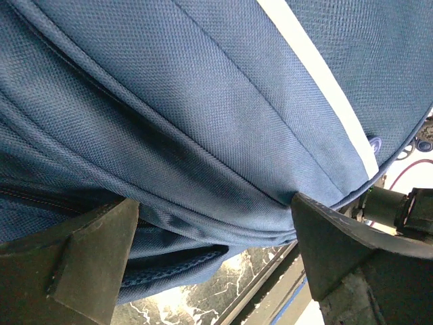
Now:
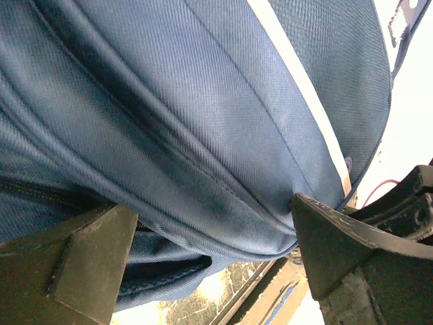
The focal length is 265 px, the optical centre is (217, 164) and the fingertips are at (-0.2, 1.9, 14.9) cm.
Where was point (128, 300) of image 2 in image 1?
[143, 290]
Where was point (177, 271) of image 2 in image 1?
[192, 259]
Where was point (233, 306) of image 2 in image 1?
[253, 287]
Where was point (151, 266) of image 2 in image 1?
[164, 256]
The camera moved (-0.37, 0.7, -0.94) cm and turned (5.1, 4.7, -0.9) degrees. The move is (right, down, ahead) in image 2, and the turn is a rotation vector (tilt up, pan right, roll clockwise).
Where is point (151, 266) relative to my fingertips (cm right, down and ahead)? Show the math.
Match in image 1: (164, 256)
Lens distortion: small
With the camera's turn undone = (164, 256) rotated by (-5.1, -4.7, 0.9) degrees = (137, 285)
Shift in y = 285 - 266 = 19 px
Pixels from centre = 285 - 164 = 121 px
Depth = (focal length × move down - pixels from centre × move ahead) / shift = (265 × 0.7 - 121 × (-0.94)) / 19 = (185.5 - (-113.74)) / 19 = 299.24 / 19 = 15.7 cm
Right of the camera = (x - centre x) × depth / focal length = (151 - 217) × 15.7 / 265 = -3.9 cm
Down from the camera = (y - centre y) × depth / focal length = (266 - 164) × 15.7 / 265 = 6.0 cm
Offset = (right, down, depth) - fingertips = (-3.9, 6.0, 15.7) - (-0.2, 1.9, 14.9) = (-3.7, 4.1, 0.8) cm
Between the fingers? no
